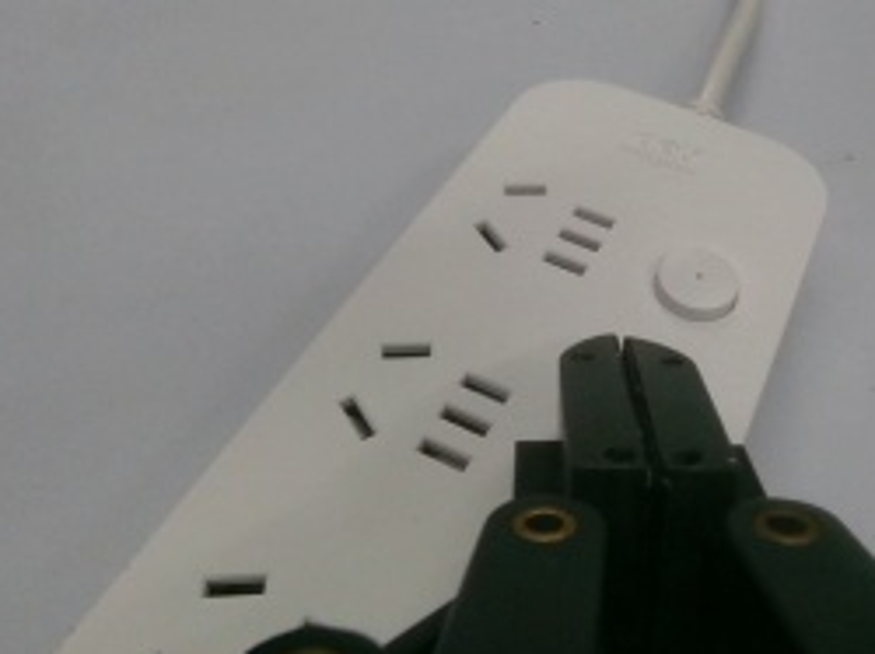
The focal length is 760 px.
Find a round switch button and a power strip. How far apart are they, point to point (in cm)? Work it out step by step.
Round switch button: pixel (694, 281), depth: about 12.9 cm
Power strip: pixel (502, 379), depth: about 11.8 cm
Offset across the image: about 3.6 cm
Depth offset = 12.9 - 11.8 = 1.1 cm
Total distance = sqrt(offset across the image^2 + depth offset^2) = sqrt(3.6^2 + 1.1^2) = 3.8 cm
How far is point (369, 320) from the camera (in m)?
0.12
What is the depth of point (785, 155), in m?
0.15
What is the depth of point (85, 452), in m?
0.14
